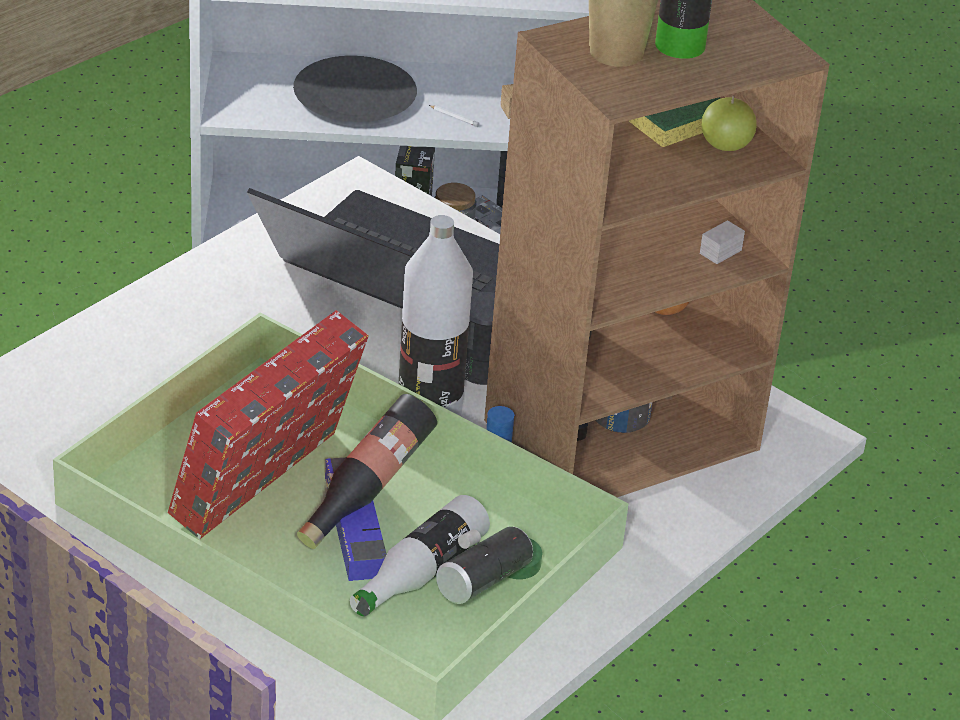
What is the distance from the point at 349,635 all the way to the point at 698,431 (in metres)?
0.660

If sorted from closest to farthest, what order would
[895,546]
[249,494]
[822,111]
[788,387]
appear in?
[249,494]
[895,546]
[788,387]
[822,111]

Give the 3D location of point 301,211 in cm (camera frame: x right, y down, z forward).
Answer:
(-24.4, -20.3, 331.7)

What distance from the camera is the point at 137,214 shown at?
5211 mm

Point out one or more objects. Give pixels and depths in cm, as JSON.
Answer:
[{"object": "block", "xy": [722, 242], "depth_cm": 304.4}]

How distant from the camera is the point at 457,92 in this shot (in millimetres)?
4588

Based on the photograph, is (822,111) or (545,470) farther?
(822,111)

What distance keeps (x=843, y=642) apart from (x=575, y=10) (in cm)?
121.9

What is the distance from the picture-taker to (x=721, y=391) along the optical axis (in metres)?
3.289

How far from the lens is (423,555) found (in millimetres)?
2951

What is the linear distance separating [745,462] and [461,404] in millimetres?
386

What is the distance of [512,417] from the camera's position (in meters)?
3.133

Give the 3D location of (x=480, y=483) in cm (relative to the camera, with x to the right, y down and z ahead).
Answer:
(0.1, 16.1, 315.9)

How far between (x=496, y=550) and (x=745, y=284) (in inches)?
18.14

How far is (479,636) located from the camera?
2.940 m

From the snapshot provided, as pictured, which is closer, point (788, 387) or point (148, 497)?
point (148, 497)

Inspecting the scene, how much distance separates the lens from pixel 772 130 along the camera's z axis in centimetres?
301.2

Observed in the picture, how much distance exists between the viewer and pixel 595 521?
3.083 m
